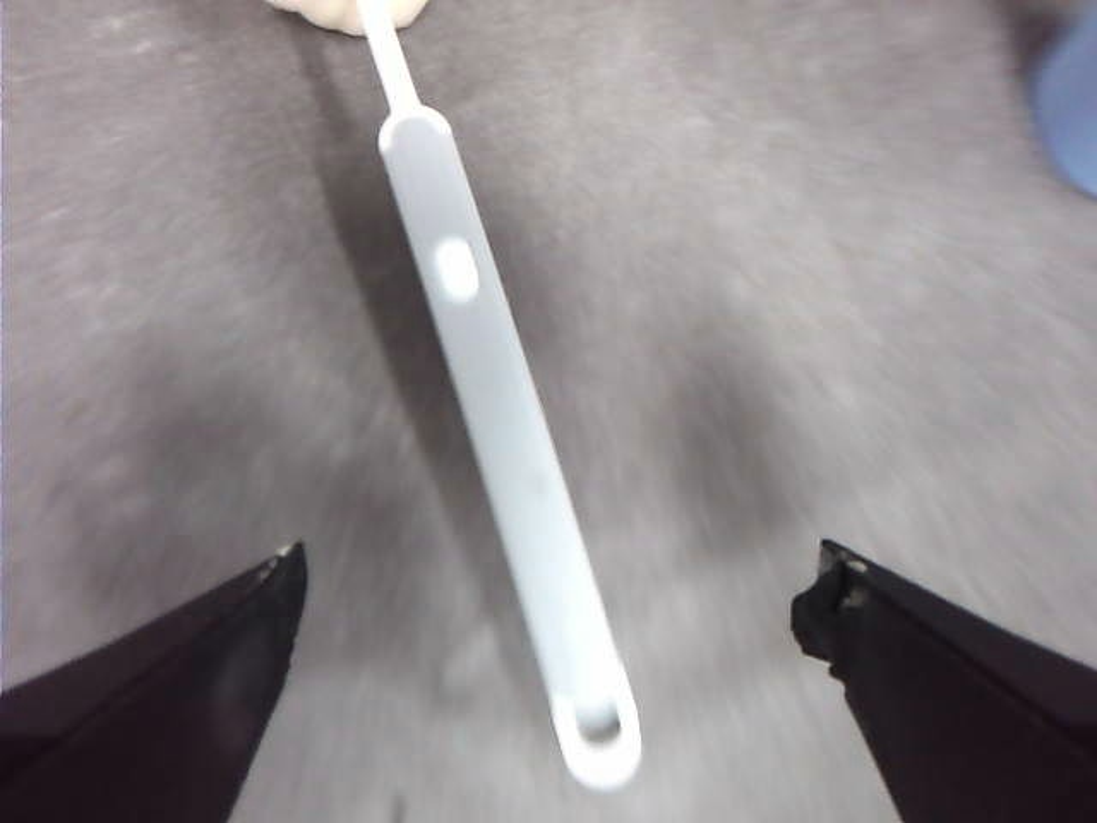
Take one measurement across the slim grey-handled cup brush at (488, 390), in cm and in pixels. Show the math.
Physical size ~ 2.0 cm
Endpoints: (459, 400), (532, 377)
Size in the image = sqrt((532 - 459)**2 + (400 - 377)**2) = 77 px
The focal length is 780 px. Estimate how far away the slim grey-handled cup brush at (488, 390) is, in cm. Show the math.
Depth = focal length * physical size / size in the image = 780 * 2.0 / 77 = 20.3 cm
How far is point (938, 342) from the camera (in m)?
0.225
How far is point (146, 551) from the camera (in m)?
0.189
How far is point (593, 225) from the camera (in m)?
0.222
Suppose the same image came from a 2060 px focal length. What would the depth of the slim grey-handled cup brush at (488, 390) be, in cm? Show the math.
Depth = focal length * physical size / size in the image = 2060 * 2.0 / 77 = 53.5 cm
